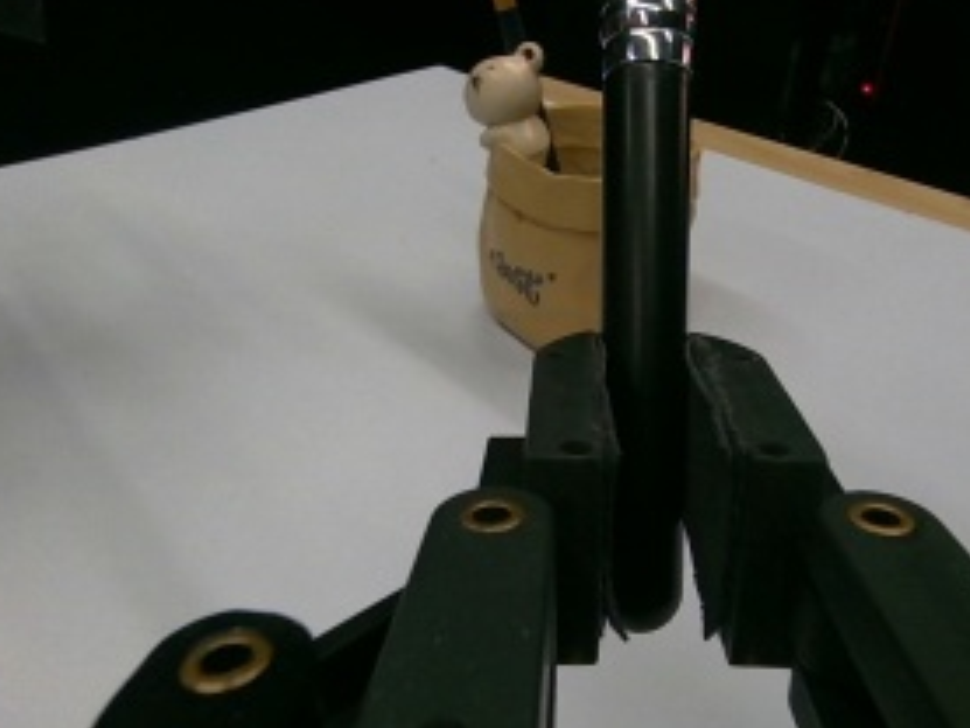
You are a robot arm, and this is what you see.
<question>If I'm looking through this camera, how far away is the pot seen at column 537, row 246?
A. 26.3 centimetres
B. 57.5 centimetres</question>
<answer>A</answer>
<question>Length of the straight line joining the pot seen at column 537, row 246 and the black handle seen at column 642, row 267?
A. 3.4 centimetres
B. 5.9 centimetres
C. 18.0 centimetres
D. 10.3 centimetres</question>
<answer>C</answer>
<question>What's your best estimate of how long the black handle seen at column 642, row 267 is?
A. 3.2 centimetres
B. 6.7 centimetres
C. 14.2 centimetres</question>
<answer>B</answer>
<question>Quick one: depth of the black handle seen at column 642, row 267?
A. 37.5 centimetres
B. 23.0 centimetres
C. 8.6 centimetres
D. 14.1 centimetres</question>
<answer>C</answer>
